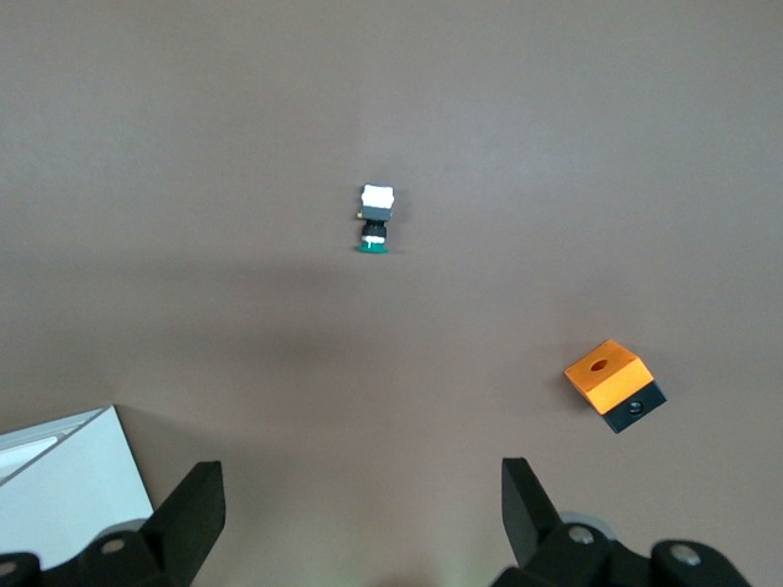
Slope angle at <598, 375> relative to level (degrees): 89
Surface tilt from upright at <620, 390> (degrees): 89
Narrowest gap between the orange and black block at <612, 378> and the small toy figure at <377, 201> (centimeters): 26.7
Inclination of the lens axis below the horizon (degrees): 79
